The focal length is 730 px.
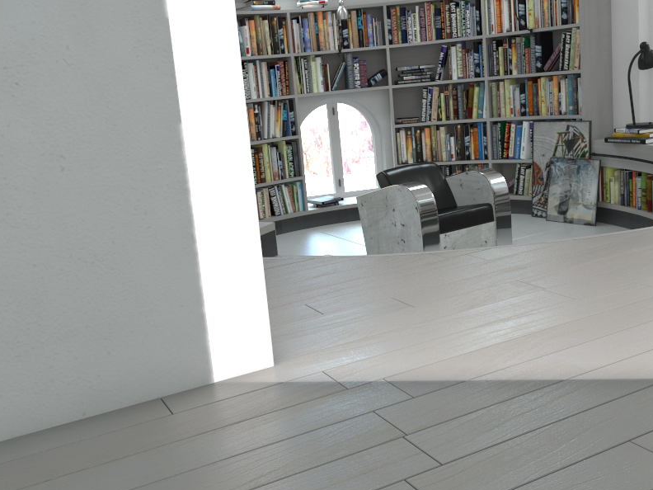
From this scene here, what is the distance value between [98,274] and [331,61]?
19.3ft

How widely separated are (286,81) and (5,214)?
18.0 feet

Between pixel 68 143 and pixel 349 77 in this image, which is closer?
pixel 68 143

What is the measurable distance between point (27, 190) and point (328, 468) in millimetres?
840

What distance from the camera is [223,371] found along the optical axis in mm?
1804

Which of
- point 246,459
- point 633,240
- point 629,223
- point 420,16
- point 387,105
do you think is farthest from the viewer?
point 387,105

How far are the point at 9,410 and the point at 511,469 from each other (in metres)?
1.05

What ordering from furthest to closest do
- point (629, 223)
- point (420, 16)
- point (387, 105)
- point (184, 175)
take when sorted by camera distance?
point (387, 105) → point (420, 16) → point (629, 223) → point (184, 175)

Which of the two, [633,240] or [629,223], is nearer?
[633,240]

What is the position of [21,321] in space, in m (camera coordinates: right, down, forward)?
(-0.65, 0.16, 1.57)

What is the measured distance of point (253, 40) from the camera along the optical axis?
6491 millimetres

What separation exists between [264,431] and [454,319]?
77 centimetres

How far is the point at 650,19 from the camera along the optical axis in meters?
5.92

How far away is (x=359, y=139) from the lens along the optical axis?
3430 centimetres

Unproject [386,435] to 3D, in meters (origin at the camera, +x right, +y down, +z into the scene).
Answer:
(0.12, 0.38, 1.46)

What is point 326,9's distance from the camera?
266 inches

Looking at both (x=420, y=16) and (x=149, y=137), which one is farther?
(x=420, y=16)

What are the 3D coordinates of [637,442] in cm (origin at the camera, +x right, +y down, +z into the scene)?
(57, 36, 135)

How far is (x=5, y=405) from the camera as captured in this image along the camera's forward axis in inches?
62.2

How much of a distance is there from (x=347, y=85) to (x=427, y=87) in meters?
0.83

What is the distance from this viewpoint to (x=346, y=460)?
1.38 metres

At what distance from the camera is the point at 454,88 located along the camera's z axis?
6.89m

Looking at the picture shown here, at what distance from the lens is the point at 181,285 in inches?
67.7
